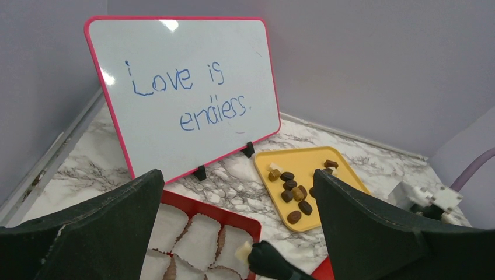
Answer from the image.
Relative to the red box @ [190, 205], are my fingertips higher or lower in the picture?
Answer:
The fingertips are higher in the picture.
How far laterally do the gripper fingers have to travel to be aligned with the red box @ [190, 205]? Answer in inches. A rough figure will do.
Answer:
Close to 4 inches to the left.
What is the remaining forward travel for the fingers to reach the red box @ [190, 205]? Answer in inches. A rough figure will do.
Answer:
It's 5 inches.
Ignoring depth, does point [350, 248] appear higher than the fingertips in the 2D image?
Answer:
No.
